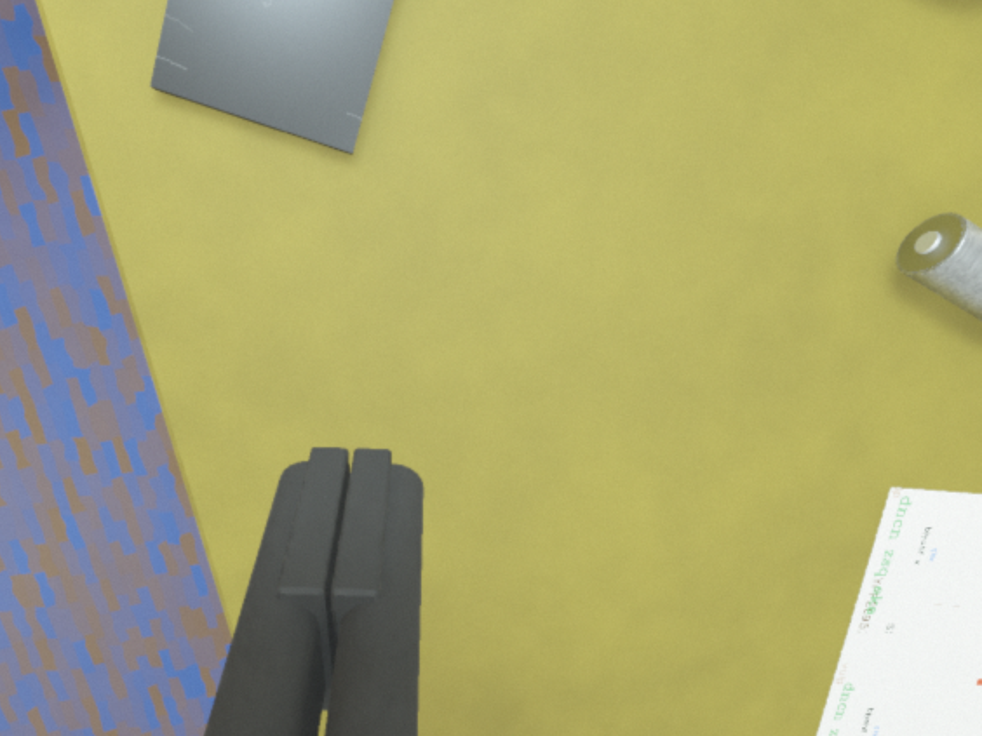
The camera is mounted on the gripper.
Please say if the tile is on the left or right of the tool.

My answer: left.

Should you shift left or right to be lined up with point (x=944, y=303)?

Right, no doubt.

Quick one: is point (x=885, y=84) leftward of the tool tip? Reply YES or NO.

NO

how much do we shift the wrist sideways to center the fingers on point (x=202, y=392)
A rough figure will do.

Maybe 0.06 metres left.

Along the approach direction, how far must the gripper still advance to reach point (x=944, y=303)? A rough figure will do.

About 0.13 metres.

